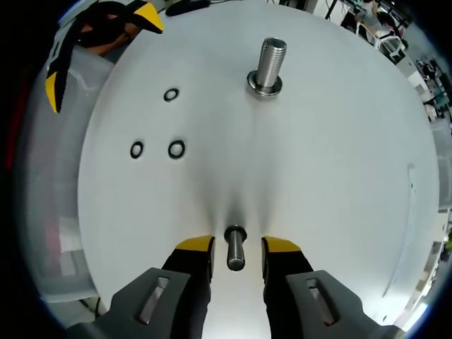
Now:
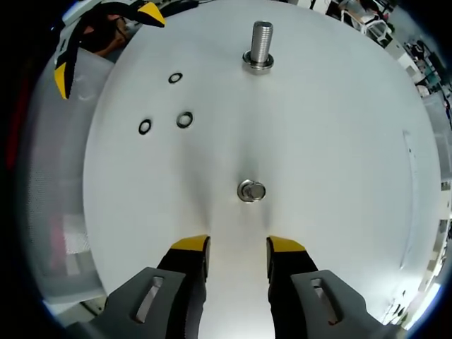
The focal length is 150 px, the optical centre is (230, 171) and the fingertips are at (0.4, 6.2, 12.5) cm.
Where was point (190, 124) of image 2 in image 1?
[183, 154]
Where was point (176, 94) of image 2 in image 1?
[171, 115]
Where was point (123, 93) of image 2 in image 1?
[119, 104]
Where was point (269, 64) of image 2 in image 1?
[276, 90]
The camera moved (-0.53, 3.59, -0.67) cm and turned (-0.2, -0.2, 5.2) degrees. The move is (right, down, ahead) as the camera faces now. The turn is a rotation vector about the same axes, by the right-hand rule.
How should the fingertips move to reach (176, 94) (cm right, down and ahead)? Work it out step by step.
Same point in image 1: (171, 115)
Lens distortion: too large to triangulate
Depth by eye ≈ 14.9 cm
Right of the camera ≈ -6.2 cm
Down from the camera ≈ -9.0 cm
From the fingertips = (right, down, depth) − fingertips = (-6.2, -9.0, 14.9) − (0.4, 6.2, 12.5) = (-6.6, -15.2, 2.4) cm
Is that point where the fingertips would close? no
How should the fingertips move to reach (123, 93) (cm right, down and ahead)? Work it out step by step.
Same point in image 1: (119, 104)
Lens distortion: too large to triangulate
Depth by eye ≈ 15.6 cm
Right of the camera ≈ -15.6 cm
Down from the camera ≈ -11.5 cm
From the fingertips = (right, down, depth) − fingertips = (-15.6, -11.5, 15.6) − (0.4, 6.2, 12.5) = (-16.0, -17.7, 3.1) cm
Is that point where the fingertips would close? no
